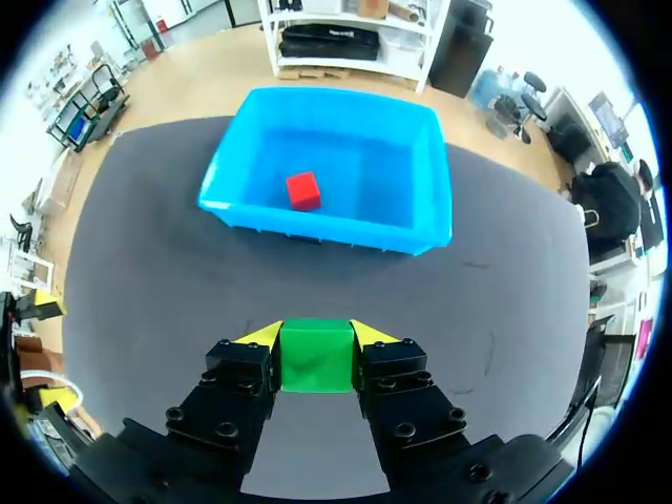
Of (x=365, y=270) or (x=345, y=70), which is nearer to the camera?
(x=365, y=270)

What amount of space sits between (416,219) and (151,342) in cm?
36.6

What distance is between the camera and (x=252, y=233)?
248mm

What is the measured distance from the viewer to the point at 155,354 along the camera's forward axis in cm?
20.1

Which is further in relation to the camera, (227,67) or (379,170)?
(227,67)

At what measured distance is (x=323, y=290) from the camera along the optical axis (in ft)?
0.752

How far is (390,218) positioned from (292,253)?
116 millimetres

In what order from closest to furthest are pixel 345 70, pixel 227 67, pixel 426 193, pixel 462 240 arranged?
pixel 426 193, pixel 462 240, pixel 345 70, pixel 227 67

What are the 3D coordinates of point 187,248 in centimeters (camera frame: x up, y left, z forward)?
(-0.4, 17.2, 24.2)

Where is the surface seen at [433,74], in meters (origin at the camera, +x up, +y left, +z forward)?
(1.302, -0.827, 1.162)

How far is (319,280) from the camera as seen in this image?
232mm

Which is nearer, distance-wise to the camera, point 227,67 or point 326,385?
point 326,385

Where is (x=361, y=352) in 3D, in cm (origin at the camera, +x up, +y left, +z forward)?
(-4.4, -1.5, 8.3)

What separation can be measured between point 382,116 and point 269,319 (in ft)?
0.874

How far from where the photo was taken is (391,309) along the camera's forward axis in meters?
0.220

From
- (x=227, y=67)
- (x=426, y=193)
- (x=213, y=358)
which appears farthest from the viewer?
(x=227, y=67)

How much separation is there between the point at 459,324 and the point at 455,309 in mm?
20

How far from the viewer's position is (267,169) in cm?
26.4

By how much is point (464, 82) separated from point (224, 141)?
6.146 ft

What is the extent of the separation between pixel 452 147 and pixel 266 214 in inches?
11.27

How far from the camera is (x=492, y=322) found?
0.208 meters

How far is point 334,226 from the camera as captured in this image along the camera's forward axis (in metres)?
0.174

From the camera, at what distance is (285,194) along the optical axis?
256 mm
